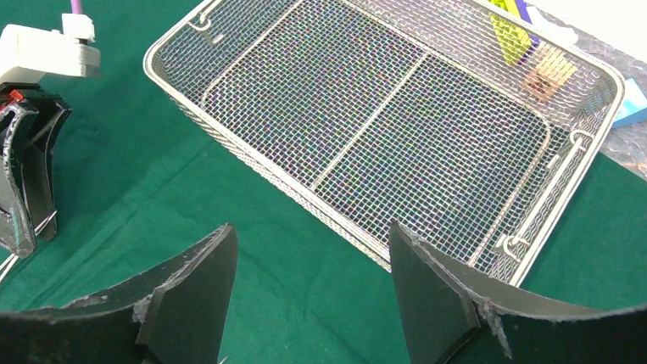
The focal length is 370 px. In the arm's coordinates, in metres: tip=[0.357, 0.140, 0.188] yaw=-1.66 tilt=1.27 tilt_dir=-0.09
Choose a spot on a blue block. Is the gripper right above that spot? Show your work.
Blue block: pixel (636, 109)
Where the gripper would land: (313, 288)
Gap right in the picture ≈ 0.298 m
Gap up in the picture ≈ 0.158 m
Picture right, in the arm's axes = (cos(yaw), sin(yaw)) = (cos(-1.66), sin(-1.66)) = (-0.089, -0.996)
Picture up, in the arm's axes = (-sin(yaw), cos(yaw)) = (0.996, -0.089)
Move = gap right × picture right + gap up × picture up = 0.298 × (-0.089, -0.996) + 0.158 × (0.996, -0.089) = (0.131, -0.311) m
Target = tip + move = (0.357, 0.140) + (0.131, -0.311) = (0.488, -0.171) m
Length of the move = √(0.131² + (-0.311)²) = 0.337 m
Lined up (within 0.02 m)? 0.337 ≥ 0.02, so no
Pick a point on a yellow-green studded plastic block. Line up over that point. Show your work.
Yellow-green studded plastic block: pixel (514, 39)
Where the gripper would land: (313, 288)
Gap right in the picture ≈ 0.185 m
Gap up in the picture ≈ 0.218 m
Picture right, in the arm's axes = (cos(yaw), sin(yaw)) = (cos(-1.66), sin(-1.66)) = (-0.089, -0.996)
Picture up, in the arm's axes = (-sin(yaw), cos(yaw)) = (0.996, -0.089)
Move = gap right × picture right + gap up × picture up = 0.185 × (-0.089, -0.996) + 0.218 × (0.996, -0.089) = (0.201, -0.204) m
Target = tip + move = (0.357, 0.140) + (0.201, -0.204) = (0.558, -0.064) m
Length of the move = √(0.201² + (-0.204)²) = 0.286 m
Lined up to begin with (within 0.02 m)? 0.286 ≥ 0.02, so no
